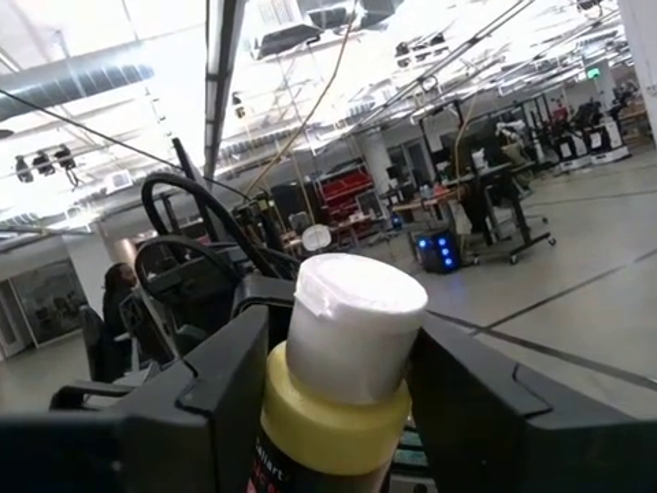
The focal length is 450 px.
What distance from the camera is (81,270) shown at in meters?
5.253

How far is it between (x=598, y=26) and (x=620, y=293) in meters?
4.409

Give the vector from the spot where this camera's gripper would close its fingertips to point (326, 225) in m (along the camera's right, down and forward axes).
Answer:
(-0.043, -0.303, 5.900)

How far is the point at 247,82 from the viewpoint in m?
5.171

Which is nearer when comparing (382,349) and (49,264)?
(382,349)

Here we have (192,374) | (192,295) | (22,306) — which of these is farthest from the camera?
(22,306)

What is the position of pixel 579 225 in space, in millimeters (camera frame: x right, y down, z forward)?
(2855, -241, 5299)

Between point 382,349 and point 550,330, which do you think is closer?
point 382,349

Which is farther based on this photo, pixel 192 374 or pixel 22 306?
pixel 22 306

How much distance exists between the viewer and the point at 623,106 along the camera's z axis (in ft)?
20.386

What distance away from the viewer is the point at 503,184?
17.199 ft

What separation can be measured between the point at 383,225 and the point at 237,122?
2.389m

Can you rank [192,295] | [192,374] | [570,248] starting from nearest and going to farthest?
[192,374] → [192,295] → [570,248]

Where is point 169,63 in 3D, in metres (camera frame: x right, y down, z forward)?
(-1.339, -1.531, 3.627)

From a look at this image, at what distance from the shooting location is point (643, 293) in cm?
314.2

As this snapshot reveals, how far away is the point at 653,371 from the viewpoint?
2.295 meters

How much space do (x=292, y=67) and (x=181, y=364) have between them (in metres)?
5.634

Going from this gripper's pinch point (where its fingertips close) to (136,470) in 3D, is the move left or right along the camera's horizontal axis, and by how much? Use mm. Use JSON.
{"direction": "left", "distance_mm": 18}

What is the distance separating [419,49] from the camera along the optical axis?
5.490m

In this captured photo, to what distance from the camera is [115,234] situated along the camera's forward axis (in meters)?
5.324

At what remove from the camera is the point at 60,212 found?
16.597 feet

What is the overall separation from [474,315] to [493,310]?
0.512ft

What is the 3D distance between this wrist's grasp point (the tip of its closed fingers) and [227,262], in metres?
0.182

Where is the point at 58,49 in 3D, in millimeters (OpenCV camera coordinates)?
(-2269, -1650, 3546)

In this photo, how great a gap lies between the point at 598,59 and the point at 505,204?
261.4 centimetres

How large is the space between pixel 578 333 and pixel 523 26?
14.661 ft

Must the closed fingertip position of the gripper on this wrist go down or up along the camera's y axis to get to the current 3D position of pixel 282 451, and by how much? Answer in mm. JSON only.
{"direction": "down", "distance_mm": 22}
